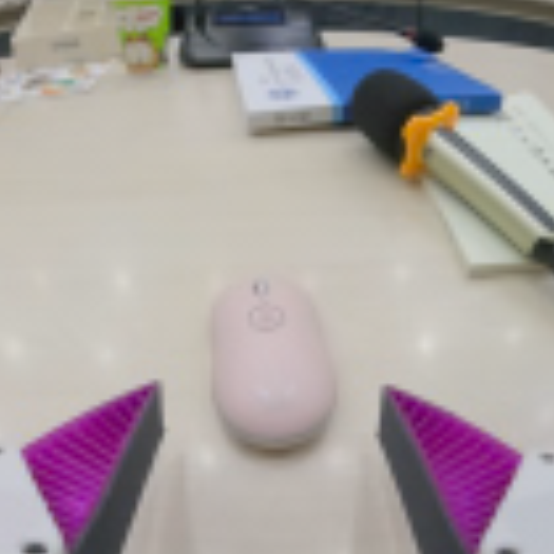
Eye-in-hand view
Pixel (65, 145) is how far from pixel (382, 234)? Use millimeters.
330 millimetres.

Pixel (387, 240) is how far from pixel (145, 261)? Use millimeters.
171 millimetres.

Pixel (266, 535) is how far from pixel (50, 65)? Use millimeters.
735 millimetres.

camera to pixel (382, 234) distance pls
Use millimeters.
330 millimetres.

Is pixel (65, 145) less than 280 millimetres away from where the picture was taken? Reply YES or NO.
NO.

which is deeper pixel (266, 535) or pixel (387, 240)
Pixel (387, 240).

depth of pixel (145, 261)
Use millimeters.
307 millimetres.

the depth at pixel (303, 509)? Use millimeters.
190 millimetres.

